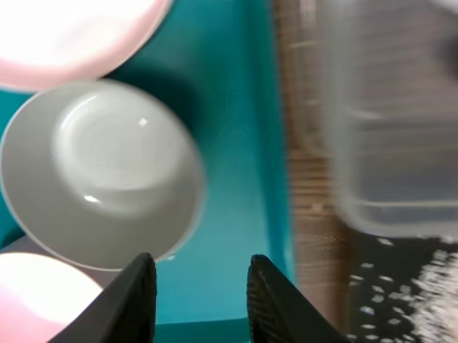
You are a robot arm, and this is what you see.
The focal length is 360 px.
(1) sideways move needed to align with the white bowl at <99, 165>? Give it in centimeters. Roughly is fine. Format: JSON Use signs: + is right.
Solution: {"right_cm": -7}
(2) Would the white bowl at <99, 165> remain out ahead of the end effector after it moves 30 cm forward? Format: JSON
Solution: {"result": false}
